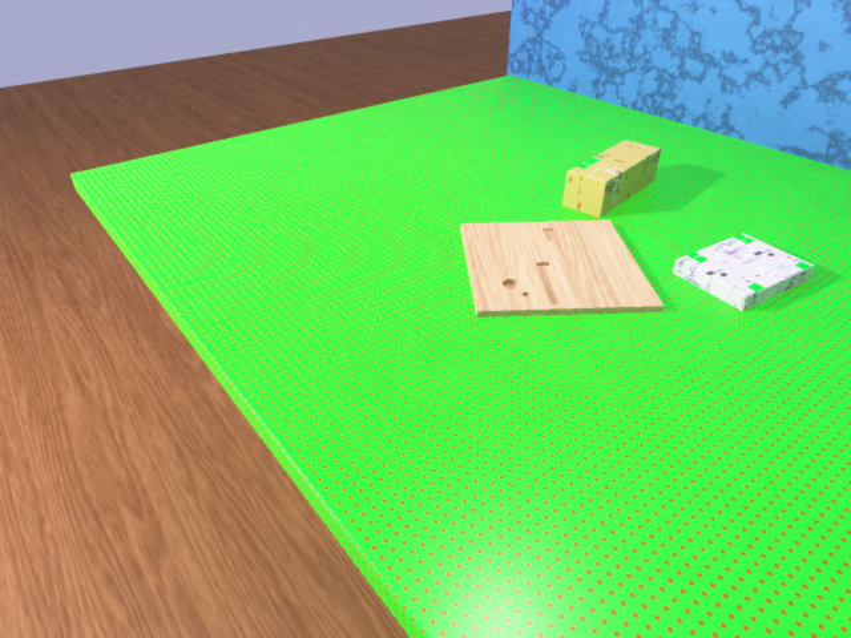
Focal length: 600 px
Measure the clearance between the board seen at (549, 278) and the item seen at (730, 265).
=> ~1.6 inches.
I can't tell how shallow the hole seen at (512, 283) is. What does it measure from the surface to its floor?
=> ~0.3 inches.
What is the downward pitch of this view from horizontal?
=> ~36 degrees.
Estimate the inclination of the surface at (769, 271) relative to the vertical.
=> ~90 degrees.
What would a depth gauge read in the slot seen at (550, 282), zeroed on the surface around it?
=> ~0.2 inches.
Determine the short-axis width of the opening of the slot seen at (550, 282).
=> ~0.6 inches.
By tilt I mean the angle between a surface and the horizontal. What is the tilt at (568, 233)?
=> ~0 degrees.
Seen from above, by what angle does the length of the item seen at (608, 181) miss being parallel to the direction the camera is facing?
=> ~43 degrees.
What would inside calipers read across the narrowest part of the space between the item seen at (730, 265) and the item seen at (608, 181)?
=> ~5.8 inches.
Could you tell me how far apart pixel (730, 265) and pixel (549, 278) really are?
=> ~7.9 inches.
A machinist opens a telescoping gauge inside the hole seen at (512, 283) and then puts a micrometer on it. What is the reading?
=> ~0.8 inches.
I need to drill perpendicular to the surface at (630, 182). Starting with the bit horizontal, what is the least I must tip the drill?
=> ~0 degrees.
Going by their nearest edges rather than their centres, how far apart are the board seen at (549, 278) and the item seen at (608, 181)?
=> ~0.8 inches.
